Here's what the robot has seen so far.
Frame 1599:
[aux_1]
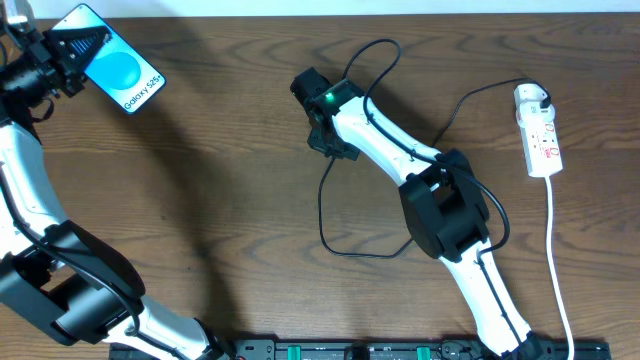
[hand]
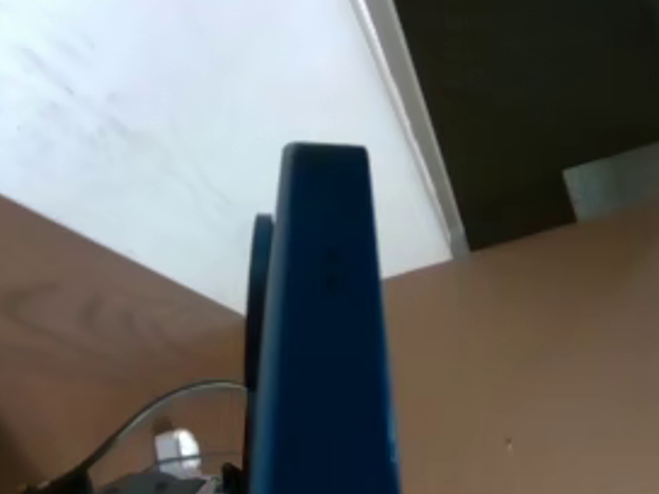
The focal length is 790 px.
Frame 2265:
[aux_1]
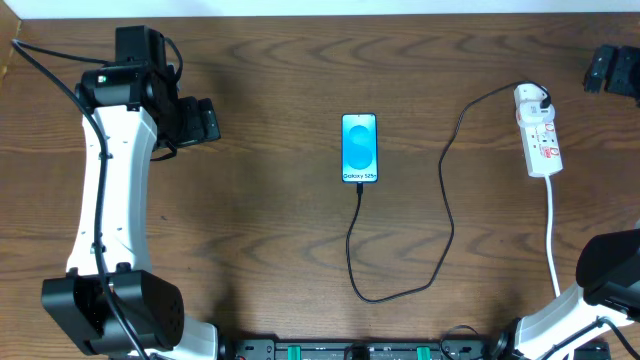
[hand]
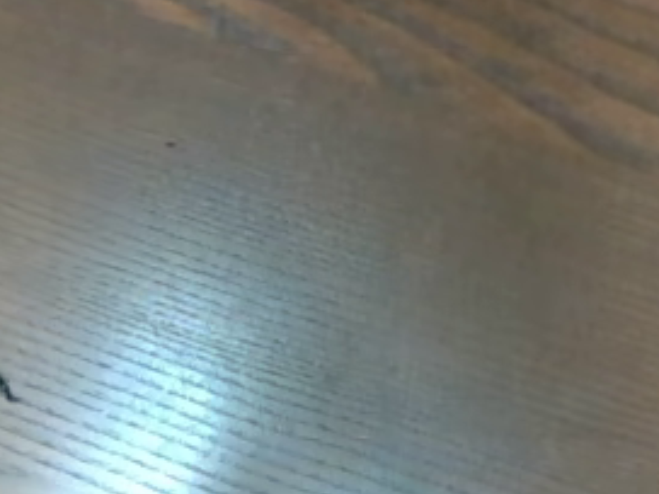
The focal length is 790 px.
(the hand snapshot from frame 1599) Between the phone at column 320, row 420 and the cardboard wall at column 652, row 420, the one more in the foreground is the phone.
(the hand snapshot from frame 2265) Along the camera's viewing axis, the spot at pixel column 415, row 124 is 0.28 m out.
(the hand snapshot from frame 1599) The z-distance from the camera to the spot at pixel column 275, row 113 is 0.68 m.
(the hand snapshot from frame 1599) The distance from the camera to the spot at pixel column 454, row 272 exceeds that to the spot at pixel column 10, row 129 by 0.65 m.
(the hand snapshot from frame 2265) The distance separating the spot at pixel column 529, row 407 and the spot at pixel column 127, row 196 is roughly 0.17 m.
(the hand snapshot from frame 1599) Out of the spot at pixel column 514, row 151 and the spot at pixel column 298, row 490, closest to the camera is the spot at pixel column 298, row 490.
